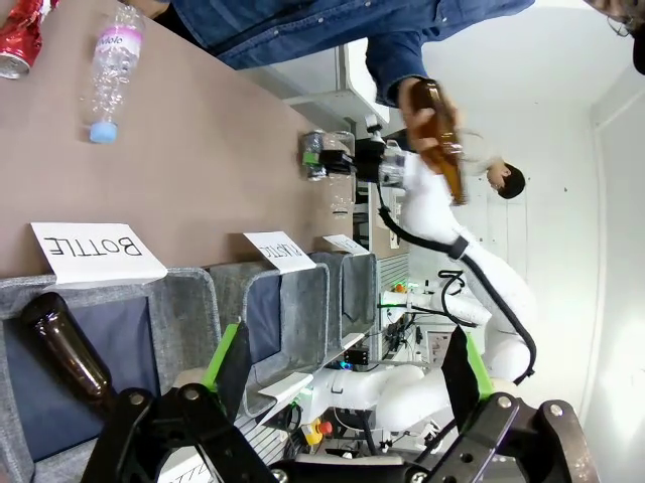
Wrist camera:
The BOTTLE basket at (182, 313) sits 453 millimetres from the camera.
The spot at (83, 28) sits 312 millimetres from the camera.
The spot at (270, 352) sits 710 millimetres from the camera.
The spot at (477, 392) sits 106 millimetres from the camera.
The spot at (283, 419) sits 907 millimetres from the camera.
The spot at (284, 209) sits 771 millimetres from the camera.
